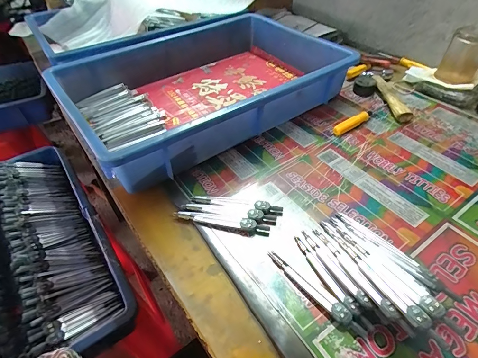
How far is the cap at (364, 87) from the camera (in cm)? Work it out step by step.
Opposite edges: (353, 86), (376, 86)
True size ≈ 4.3 cm
Size in the image = 376 - 353 = 23 px
Focal length ≈ 300 px
Depth = focal length * true size / size in the image = 300 * 4.3 / 23 = 56.1 cm
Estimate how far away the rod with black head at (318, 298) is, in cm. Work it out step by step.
Opposite edges: (271, 250), (365, 336)
True size ≈ 12.2 cm
Size in the image = sqrt((365 - 271)^2 + (336 - 250)^2) = 127 px
Depth = focal length * true size / size in the image = 300 * 12.2 / 127 = 28.8 cm
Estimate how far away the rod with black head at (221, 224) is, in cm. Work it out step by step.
Opposite edges: (174, 213), (269, 232)
True size ≈ 11.3 cm
Size in the image = sqrt((269 - 174)^2 + (232 - 213)^2) = 97 px
Depth = focal length * true size / size in the image = 300 * 11.3 / 97 = 34.9 cm
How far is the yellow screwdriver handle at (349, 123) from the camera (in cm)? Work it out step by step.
Opposite edges: (333, 133), (370, 112)
True size ≈ 6.8 cm
Size in the image = sqrt((370 - 333)^2 + (133 - 112)^2) = 43 px
Depth = focal length * true size / size in the image = 300 * 6.8 / 43 = 47.4 cm
